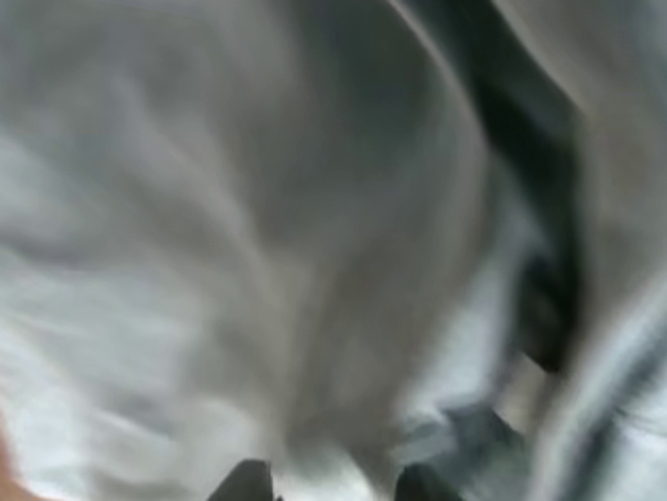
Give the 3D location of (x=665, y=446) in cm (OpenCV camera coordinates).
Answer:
(6.4, 3.8, 13.4)

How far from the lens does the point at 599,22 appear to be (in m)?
0.119

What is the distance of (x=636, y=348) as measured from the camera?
0.128 metres

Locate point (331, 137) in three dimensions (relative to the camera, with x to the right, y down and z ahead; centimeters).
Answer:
(0.0, -2.4, 14.9)

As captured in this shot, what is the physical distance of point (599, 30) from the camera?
11.9cm

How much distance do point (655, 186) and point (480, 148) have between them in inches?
1.25

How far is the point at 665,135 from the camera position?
12.0cm

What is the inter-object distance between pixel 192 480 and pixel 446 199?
118 mm

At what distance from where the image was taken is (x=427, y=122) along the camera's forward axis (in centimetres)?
13.9

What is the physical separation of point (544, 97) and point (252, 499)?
0.290 feet

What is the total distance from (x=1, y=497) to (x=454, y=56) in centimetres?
25.4

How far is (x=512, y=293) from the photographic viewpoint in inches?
5.41

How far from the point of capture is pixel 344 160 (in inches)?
5.87

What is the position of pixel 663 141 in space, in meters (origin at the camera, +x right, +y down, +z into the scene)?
(0.058, -0.019, 0.120)

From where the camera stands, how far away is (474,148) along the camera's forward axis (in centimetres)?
13.4

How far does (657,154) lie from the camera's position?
0.121m
